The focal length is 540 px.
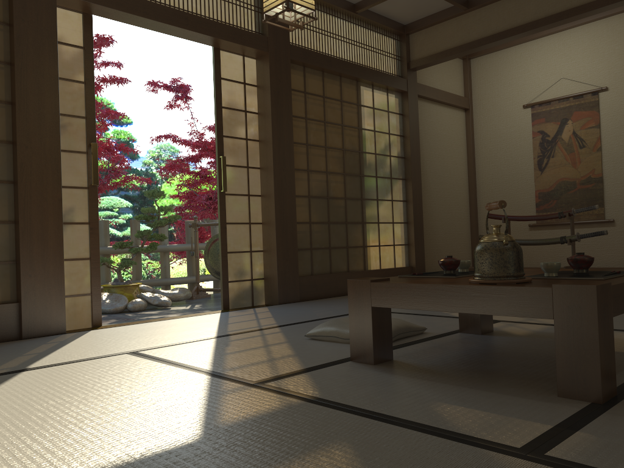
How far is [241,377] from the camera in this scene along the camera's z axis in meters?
2.10

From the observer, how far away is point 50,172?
11.4ft

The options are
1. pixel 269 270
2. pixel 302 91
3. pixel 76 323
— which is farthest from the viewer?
pixel 302 91

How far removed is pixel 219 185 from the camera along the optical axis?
4.57 meters

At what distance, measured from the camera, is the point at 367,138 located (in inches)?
228

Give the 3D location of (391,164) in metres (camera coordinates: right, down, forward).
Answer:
(0.89, -0.78, 6.06)

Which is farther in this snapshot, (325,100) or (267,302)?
(325,100)

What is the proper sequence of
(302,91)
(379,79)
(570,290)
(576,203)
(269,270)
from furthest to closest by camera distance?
(576,203) > (379,79) > (302,91) > (269,270) > (570,290)

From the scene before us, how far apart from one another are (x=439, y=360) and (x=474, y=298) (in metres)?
0.49

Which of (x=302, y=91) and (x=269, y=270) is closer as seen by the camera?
(x=269, y=270)

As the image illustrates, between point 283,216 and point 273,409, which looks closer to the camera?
point 273,409

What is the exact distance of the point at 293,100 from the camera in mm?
5074

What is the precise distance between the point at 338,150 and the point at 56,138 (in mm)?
2762

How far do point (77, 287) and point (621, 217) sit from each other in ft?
18.0

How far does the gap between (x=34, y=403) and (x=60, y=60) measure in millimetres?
2710

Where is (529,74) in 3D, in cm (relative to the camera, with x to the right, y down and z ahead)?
(266, -196, 662)

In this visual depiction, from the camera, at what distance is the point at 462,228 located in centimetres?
700

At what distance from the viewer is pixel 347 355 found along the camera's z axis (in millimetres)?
2432

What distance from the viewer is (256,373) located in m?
2.15

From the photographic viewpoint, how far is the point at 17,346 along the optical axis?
3.04 metres

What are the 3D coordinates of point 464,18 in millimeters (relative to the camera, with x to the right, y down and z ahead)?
(1614, -2287, 5737)

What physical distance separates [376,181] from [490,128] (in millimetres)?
2122

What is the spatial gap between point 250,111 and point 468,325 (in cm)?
290
